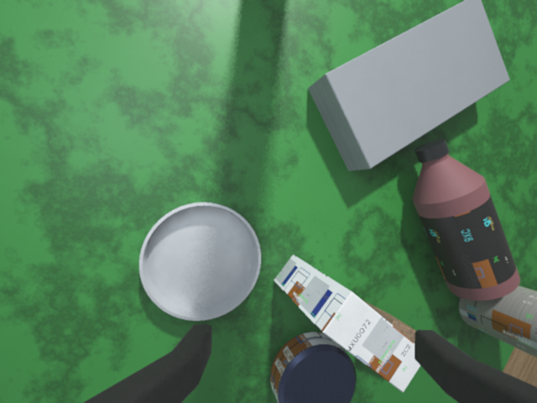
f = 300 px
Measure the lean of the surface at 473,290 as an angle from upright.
Approx. 31 deg
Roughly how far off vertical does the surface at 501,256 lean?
Approx. 89 deg
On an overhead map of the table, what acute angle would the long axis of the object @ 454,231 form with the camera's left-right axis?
Approx. 63 deg
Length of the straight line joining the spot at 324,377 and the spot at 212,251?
Approx. 166 millimetres
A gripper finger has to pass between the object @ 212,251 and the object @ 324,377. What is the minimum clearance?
Approx. 77 millimetres
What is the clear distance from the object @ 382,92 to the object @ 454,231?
Approx. 14 millimetres
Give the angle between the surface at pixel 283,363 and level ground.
Approx. 89 deg
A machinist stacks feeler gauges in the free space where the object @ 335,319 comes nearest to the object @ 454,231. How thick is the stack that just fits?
Approx. 108 millimetres
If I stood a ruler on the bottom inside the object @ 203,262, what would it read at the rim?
Approx. 20 millimetres
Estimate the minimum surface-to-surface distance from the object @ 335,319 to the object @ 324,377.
Approx. 12 millimetres
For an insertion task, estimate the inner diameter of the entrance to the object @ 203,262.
Approx. 101 millimetres
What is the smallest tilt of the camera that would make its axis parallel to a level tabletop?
Approx. 74 deg
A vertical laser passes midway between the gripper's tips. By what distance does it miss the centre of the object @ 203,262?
Approx. 35 millimetres
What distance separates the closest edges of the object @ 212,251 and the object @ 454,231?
Approx. 178 millimetres
